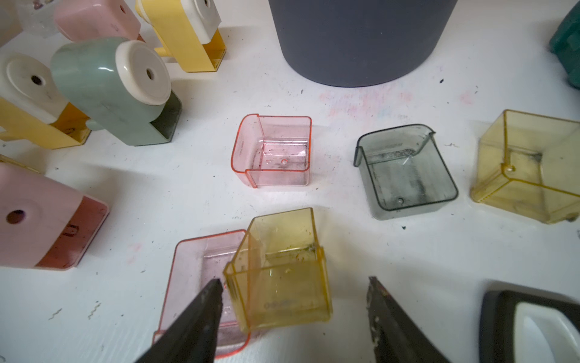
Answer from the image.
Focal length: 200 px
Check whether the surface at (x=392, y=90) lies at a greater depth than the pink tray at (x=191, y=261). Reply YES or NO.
YES

